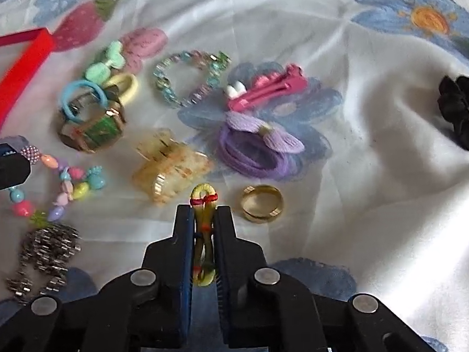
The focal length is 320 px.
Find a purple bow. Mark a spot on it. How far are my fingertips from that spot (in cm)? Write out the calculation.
Where the fingertips would meet: pixel (202, 219), depth ~ 12.9 cm
Purple bow: pixel (278, 139), depth ~ 17.8 cm
Ahead = object depth - fingertip depth = 17.8 - 12.9 = 4.9 cm
Right of the fingertips ~ 4.3 cm
Down from the fingertips ~ -3.2 cm
Total distance = sqrt(ahead**2 + right**2 + down**2) = sqrt(4.9**2 + 4.3**2 + (-3.2)**2) = 7.3 cm
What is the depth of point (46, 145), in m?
0.234
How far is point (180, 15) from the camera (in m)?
0.318
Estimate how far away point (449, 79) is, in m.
0.169
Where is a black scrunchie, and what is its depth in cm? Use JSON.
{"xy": [453, 97], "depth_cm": 16.1}
